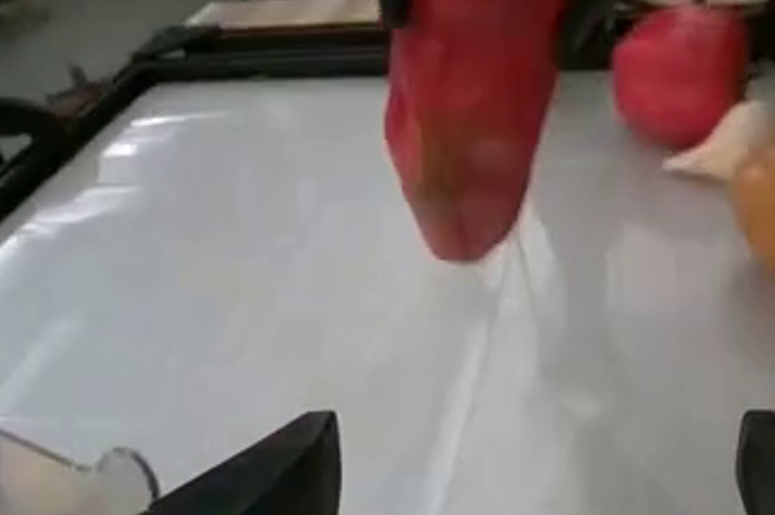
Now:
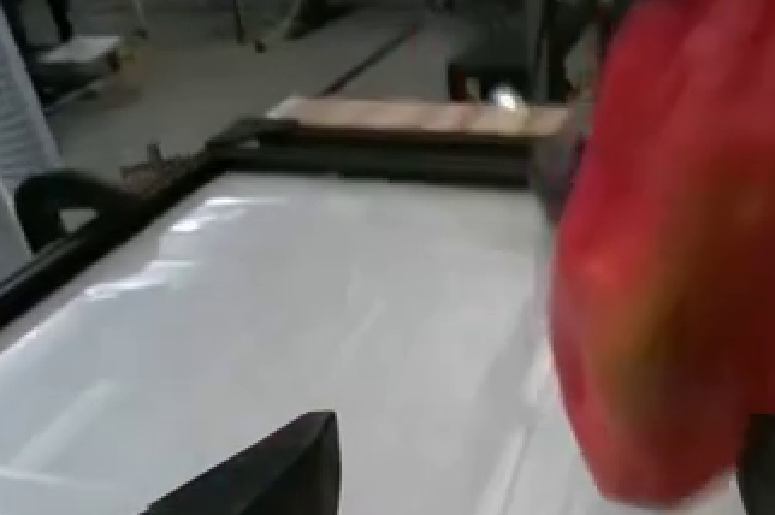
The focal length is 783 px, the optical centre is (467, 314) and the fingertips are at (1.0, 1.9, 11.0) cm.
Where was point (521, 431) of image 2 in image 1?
[483, 325]
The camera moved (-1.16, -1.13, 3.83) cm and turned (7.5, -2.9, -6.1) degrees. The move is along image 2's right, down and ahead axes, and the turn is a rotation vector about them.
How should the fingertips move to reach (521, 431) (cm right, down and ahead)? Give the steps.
Match in image 1: (483, 325)
Lens distortion: small
With the camera's turn undone = (483, 325) rotated by (-7.5, 2.9, 6.1) degrees = (516, 432)
Disparity in x = 516 - 521 = -5 px, too small to triangulate
Depth: about 37.1 cm
Right of the camera = (x - centre x) * depth / focal length = (521 - 467) * 37.1 / 783 = 2.6 cm
Down from the camera = (y - centre y) * depth / focal length = (431 - 314) * 37.1 / 783 = 5.5 cm
From the fingertips = (right, down, depth) - fingertips = (2.6, 5.5, 37.1) - (1.0, 1.9, 11.0) = (1.6, 3.6, 26.1) cm
Would the fingertips close on that exact spot? no
